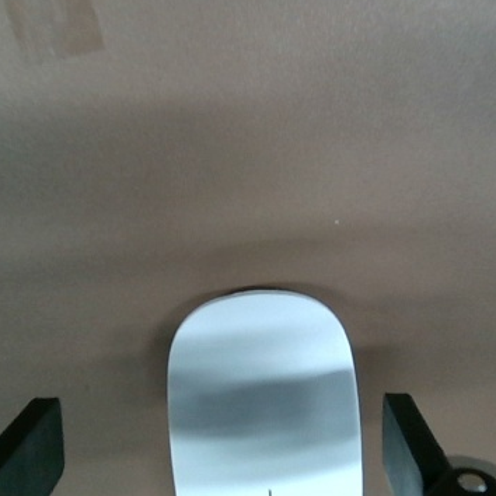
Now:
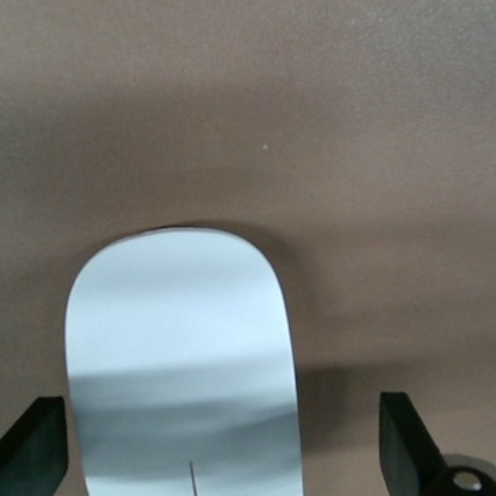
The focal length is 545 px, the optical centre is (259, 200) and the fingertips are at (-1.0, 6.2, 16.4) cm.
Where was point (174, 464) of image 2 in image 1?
[255, 490]
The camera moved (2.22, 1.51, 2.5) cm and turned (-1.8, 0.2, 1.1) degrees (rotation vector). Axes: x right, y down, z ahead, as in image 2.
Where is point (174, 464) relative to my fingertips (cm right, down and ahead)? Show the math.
Match in image 1: (255, 490)
Lens distortion: small
Corrected for the turn = (255, 490) rotated by (1.8, -0.2, -1.1) degrees = (258, 468)
Shift in x = 258 − 174 = 84 px
Pixels from centre = 258 − 259 = -1 px
Depth = (focal length × move right − pixels from centre × move ahead) / shift = (545 × 2.22 − (-1) × 2.5) / 84 = (1209.9 − (-2.5)) / 84 = 1212.4 / 84 = 14.4 cm
Right of the camera = (x − centre x) × depth / focal length = (174 − 259) × 14.4 / 545 = -2.2 cm
Down from the camera = (y − centre y) × depth / focal length = (464 − 200) × 14.4 / 545 = 7.0 cm
From the fingertips = (right, down, depth) − fingertips = (-2.2, 7.0, 14.4) − (-1.0, 6.2, 16.4) = (-1.2, 0.8, -2.0) cm
Between the fingers? yes
